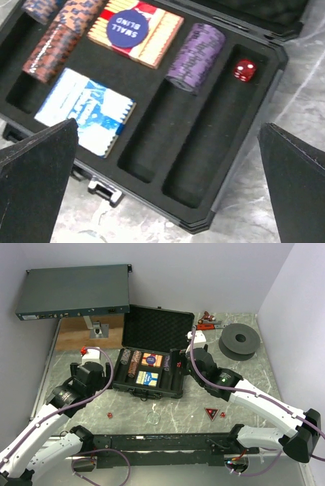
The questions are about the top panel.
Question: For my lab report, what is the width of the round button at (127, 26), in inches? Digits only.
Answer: 1.9

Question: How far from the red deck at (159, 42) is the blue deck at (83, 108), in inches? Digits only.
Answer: 4.2

